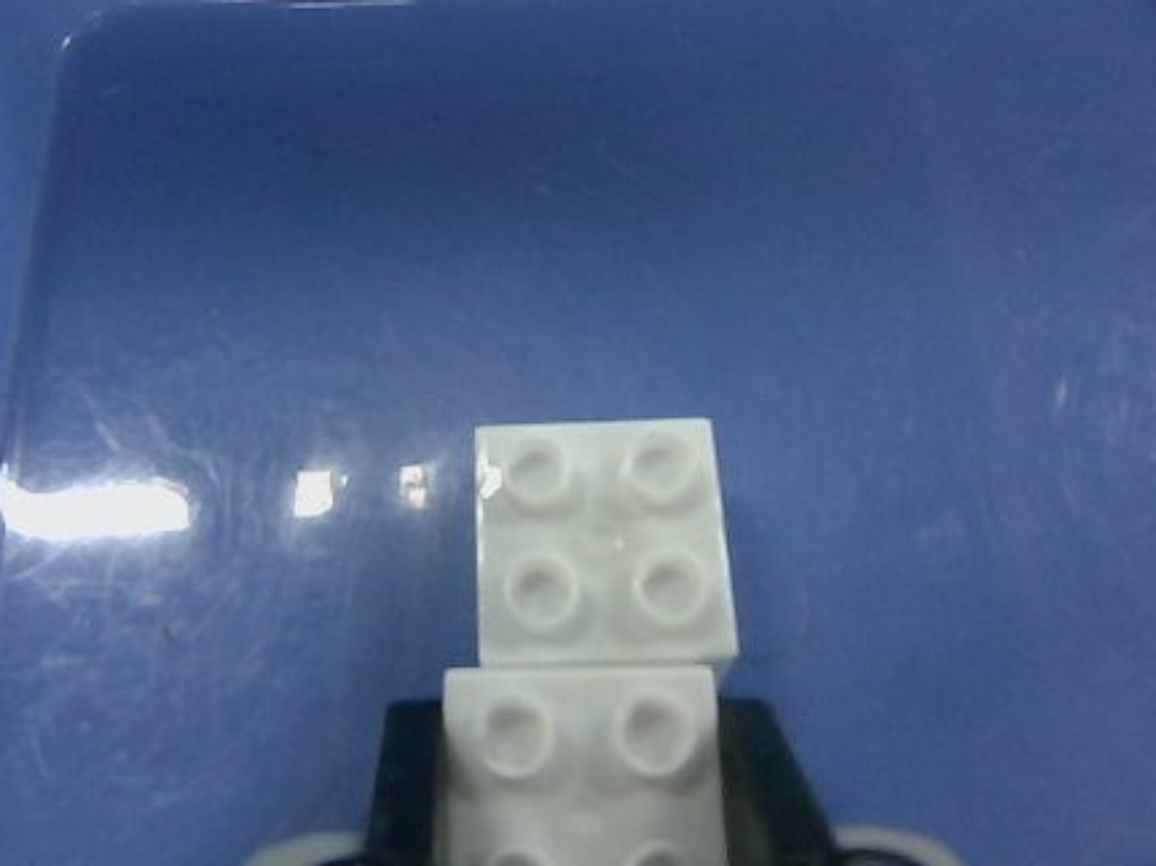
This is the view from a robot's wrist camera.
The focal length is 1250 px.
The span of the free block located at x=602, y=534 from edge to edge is 32 mm.
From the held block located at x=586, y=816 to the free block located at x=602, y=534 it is 35 mm.
